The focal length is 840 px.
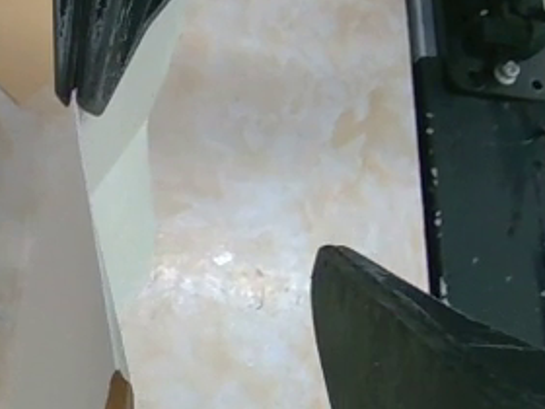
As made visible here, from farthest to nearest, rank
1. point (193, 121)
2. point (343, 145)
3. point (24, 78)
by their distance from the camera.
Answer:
1. point (343, 145)
2. point (193, 121)
3. point (24, 78)

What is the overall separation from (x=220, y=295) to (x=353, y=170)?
0.109 meters

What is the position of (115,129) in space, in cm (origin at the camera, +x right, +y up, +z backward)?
(-4.5, 2.1, -23.8)

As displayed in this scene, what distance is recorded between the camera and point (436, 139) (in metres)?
0.511

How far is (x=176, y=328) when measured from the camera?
16.38 inches

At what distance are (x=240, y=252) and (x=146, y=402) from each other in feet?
0.301

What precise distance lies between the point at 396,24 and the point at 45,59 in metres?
0.218

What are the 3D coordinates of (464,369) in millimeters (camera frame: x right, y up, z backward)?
(20, -18, -98)

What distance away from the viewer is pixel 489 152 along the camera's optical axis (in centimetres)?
51.9

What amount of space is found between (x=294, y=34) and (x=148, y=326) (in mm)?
198

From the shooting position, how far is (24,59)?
1.427 ft

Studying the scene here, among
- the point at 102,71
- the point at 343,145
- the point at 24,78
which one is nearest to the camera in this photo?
the point at 102,71

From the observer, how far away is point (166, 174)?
1.455ft

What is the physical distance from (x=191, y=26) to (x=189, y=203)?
0.109 meters

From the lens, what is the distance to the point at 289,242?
45.5cm

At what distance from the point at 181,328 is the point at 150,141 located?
0.100 meters

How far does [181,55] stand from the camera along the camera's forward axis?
472 millimetres

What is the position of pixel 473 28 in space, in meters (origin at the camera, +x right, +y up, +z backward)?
(0.116, 0.106, -0.536)

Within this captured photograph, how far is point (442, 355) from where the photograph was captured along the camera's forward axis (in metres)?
0.103

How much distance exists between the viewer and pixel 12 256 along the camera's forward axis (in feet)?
1.305

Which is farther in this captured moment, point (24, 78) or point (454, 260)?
point (454, 260)
